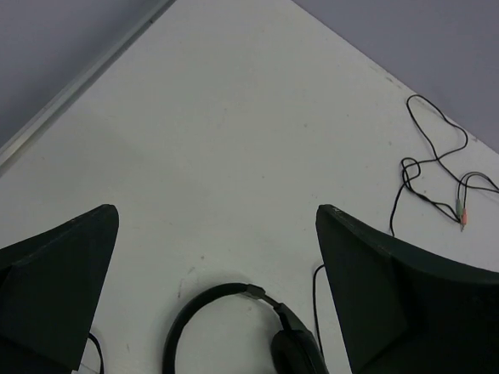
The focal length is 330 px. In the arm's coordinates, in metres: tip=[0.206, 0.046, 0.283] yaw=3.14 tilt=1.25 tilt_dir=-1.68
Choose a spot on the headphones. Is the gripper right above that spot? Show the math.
Headphones: pixel (296, 353)
Going straight down, the gripper lands at: (156, 264)
Gap right in the picture ≈ 0.156 m
Gap up in the picture ≈ -0.100 m
Picture right, in the arm's axes = (cos(yaw), sin(yaw)) = (cos(3.14), sin(3.14)) = (-1.000, 0.002)
Picture up, in the arm's axes = (-sin(yaw), cos(yaw)) = (-0.002, -1.000)
Move = gap right × picture right + gap up × picture up = 0.156 × (-1.000, 0.002) + (-0.100) × (-0.002, -1.000) = (-0.156, 0.100) m
Goal = tip + move = (0.206, 0.046) + (-0.156, 0.100) = (0.050, 0.146) m
Distance to move = √((-0.156)² + 0.100²) = 0.185 m
Lined up (within 0.02 m)? 0.185 ≥ 0.02, so no
